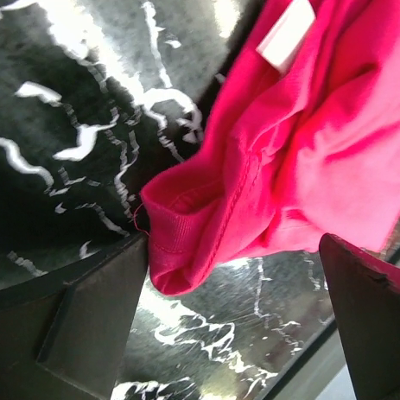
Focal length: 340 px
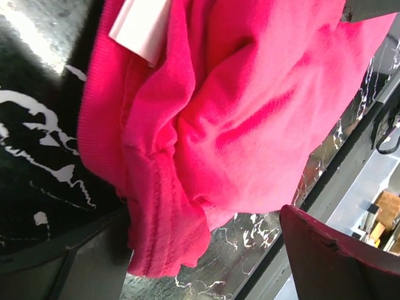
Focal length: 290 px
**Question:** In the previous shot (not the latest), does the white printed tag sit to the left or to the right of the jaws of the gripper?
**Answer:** right

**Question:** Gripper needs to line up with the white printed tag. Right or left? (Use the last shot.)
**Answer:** left

